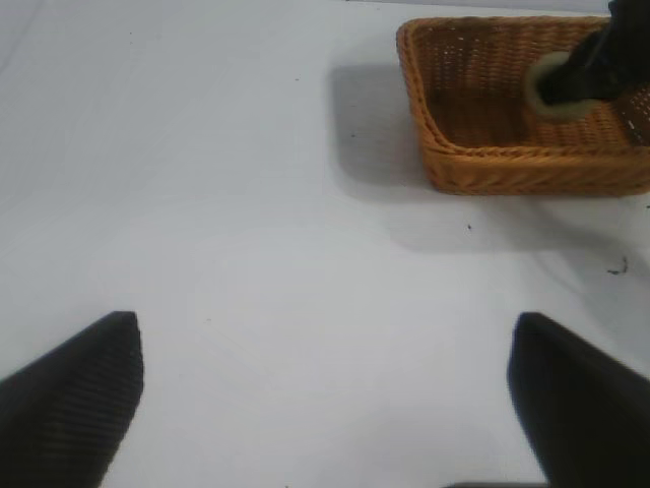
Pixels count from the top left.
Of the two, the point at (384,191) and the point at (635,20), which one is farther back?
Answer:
point at (384,191)
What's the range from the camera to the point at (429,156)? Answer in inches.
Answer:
15.5
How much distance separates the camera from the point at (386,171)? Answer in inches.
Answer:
17.7
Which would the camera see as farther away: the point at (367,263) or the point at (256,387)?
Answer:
point at (367,263)
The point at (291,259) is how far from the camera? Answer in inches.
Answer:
15.5
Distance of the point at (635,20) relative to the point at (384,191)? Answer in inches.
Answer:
8.1
